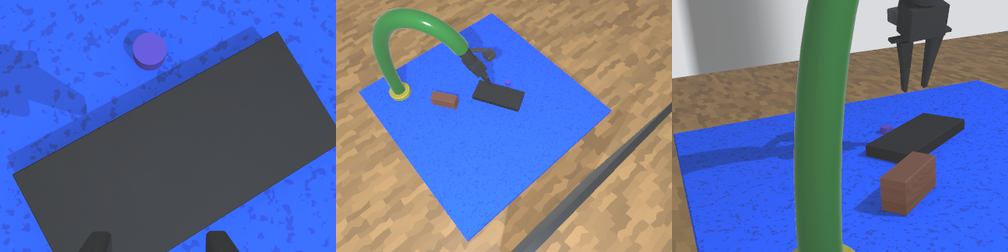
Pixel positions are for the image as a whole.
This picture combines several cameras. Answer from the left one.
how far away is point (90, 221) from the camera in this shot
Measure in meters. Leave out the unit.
0.200

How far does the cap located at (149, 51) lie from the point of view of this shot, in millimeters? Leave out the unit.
227

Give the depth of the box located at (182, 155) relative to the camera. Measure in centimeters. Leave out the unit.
21.1

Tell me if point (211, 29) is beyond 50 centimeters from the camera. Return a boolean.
False

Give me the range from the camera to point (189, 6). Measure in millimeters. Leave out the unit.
250

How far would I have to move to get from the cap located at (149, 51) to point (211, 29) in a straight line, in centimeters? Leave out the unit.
5.9

